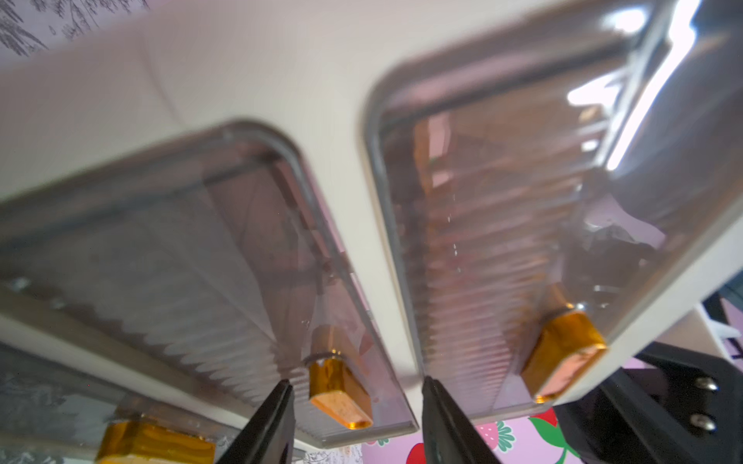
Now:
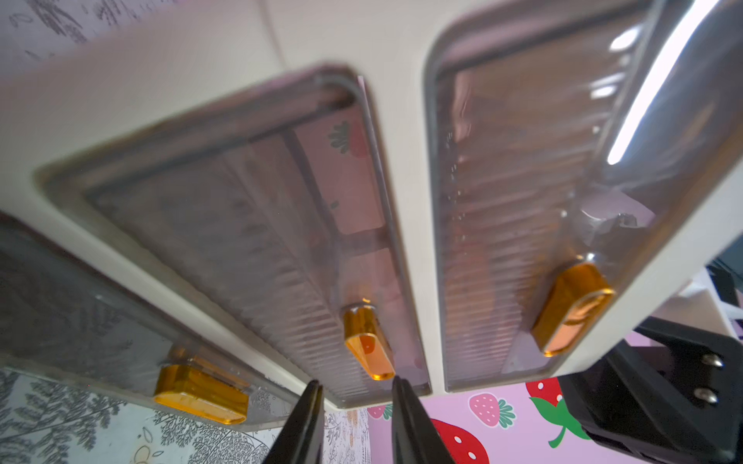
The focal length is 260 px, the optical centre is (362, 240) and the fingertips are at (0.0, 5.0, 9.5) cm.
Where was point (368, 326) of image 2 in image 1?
[337, 379]
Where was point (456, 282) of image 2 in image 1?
[435, 331]
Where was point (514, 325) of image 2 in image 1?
[502, 369]
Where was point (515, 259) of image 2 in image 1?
[498, 306]
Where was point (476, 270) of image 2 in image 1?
[455, 318]
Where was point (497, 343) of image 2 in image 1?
[485, 385]
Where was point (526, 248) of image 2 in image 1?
[509, 296]
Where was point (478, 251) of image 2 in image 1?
[456, 300]
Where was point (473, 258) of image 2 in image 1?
[451, 308]
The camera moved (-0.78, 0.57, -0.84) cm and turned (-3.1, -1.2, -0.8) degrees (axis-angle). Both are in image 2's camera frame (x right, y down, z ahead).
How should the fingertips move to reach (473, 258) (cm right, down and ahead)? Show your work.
In image 1: (451, 308)
Lens distortion: small, but non-square pixels can throw off triangulation
Depth ≈ 7.8 cm
Right of the camera = (x - centre x) × depth / focal length = (473 - 362) × 7.8 / 260 = 3.3 cm
Down from the camera = (y - centre y) × depth / focal length = (258 - 240) × 7.8 / 260 = 0.5 cm
Offset = (right, down, depth) - fingertips = (3.3, 0.5, 7.8) - (0.0, 5.0, 9.5) = (3.3, -4.5, -1.7) cm
Between the fingers? no
